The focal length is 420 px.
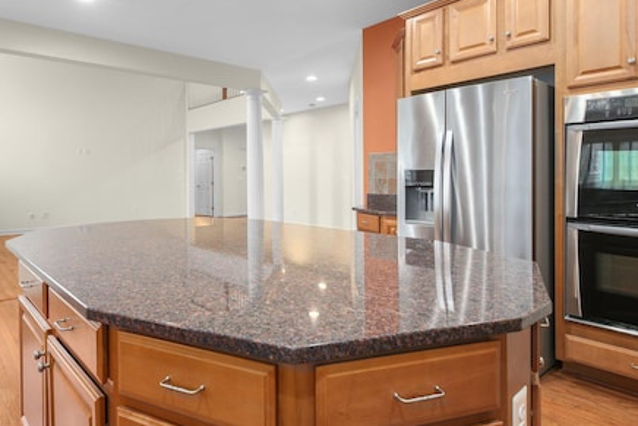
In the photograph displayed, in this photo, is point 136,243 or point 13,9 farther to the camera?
point 13,9

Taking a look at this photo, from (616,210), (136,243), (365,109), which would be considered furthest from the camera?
(365,109)

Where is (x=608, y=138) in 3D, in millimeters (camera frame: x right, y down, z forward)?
(1406, -378, 2151)

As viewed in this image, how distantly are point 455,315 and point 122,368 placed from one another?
675 millimetres

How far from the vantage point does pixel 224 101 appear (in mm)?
8402

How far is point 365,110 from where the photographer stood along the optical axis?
4.07 meters

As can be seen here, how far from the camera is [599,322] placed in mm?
2265

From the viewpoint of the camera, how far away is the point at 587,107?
219 centimetres

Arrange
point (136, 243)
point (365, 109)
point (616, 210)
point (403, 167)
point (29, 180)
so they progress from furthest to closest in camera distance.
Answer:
point (29, 180)
point (365, 109)
point (403, 167)
point (616, 210)
point (136, 243)

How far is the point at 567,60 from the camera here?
2.25 metres

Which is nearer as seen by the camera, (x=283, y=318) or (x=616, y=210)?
(x=283, y=318)

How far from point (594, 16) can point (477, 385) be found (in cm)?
214

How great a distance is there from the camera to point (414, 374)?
2.54 ft

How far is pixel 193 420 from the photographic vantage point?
31.7 inches

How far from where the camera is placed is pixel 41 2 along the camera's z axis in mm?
3064

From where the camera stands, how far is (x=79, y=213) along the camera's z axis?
8.15 m

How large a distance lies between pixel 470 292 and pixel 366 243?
75 cm

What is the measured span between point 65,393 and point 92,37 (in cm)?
394

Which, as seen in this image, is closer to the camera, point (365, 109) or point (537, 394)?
point (537, 394)

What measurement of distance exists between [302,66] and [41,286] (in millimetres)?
4702

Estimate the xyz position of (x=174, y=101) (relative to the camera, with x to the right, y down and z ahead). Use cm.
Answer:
(-340, -262, 929)

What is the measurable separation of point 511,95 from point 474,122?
0.77 feet

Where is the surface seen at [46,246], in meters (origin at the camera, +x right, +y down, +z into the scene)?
(-1.08, 0.13, 1.56)
